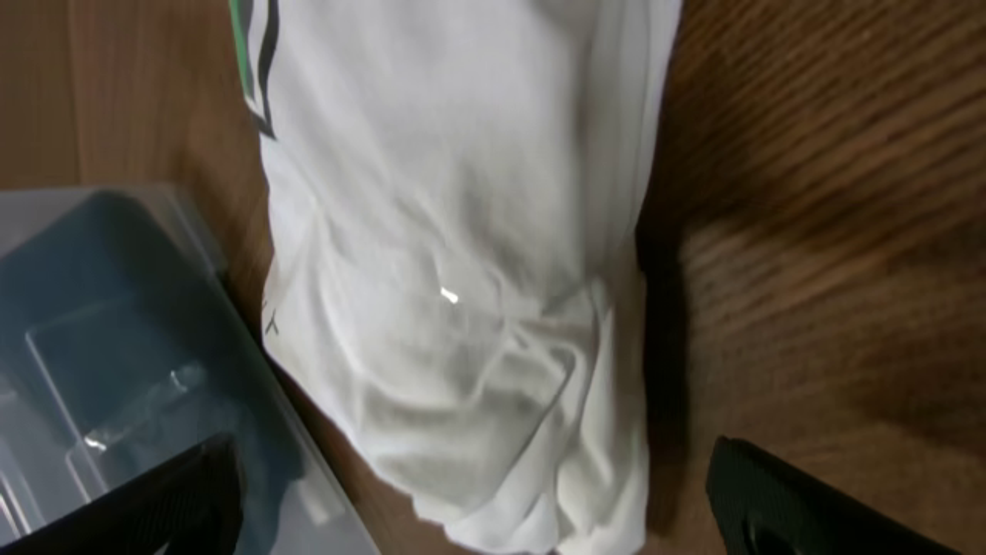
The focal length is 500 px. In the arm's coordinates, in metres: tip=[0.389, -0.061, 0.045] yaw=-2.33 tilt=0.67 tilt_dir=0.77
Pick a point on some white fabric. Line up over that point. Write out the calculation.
White fabric: pixel (464, 110)
Where the gripper would land: (584, 372)
Gap right in the image ≈ -0.026 m
Gap up in the image ≈ 0.061 m
Image right, in the arm's axes = (cos(yaw), sin(yaw)) = (cos(-2.33), sin(-2.33)) = (-0.688, -0.725)
Image up, in the arm's axes = (-sin(yaw), cos(yaw)) = (0.725, -0.688)
Move = gap right · image right + gap up · image up = -0.026 · (-0.688, -0.725) + 0.061 · (0.725, -0.688) = (0.062, -0.023) m
Target = tip + move = (0.389, -0.061) + (0.062, -0.023) = (0.451, -0.084) m
Length of the move = √(0.062² + (-0.023)²) = 0.066 m
Lined up before moving (within 0.02 m)? 0.066 ≥ 0.02, so no
